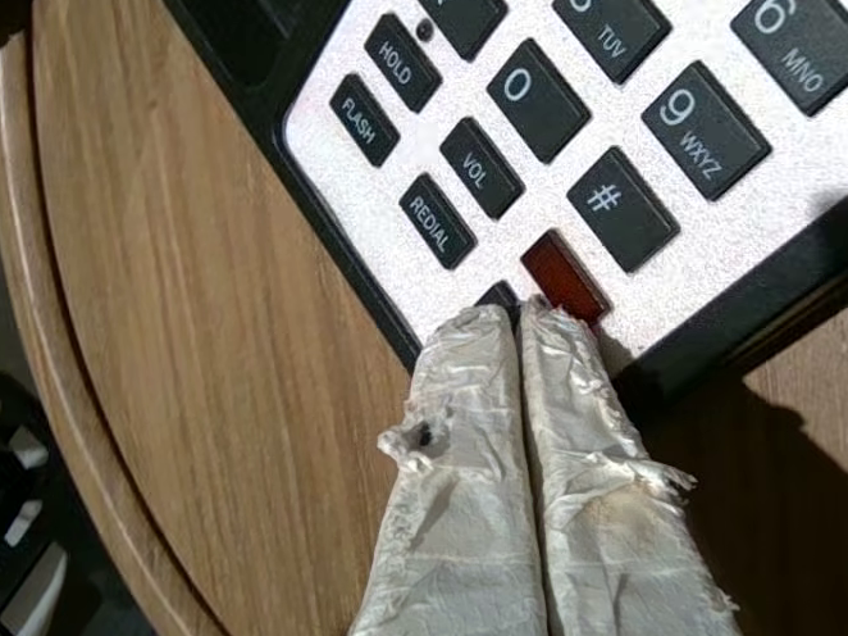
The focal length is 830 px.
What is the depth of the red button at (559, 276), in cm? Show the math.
Actual size ≈ 1.5 cm
Opposite edges: (535, 243), (593, 323)
Size in the image = √((593 − 535)² + (323 − 243)²) = 99 px
Distance = focal length × actual size / size in the image = 830 × 1.5 / 99 = 12.6 cm
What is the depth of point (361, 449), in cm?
20.1
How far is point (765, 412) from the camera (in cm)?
14.4
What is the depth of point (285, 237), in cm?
20.5
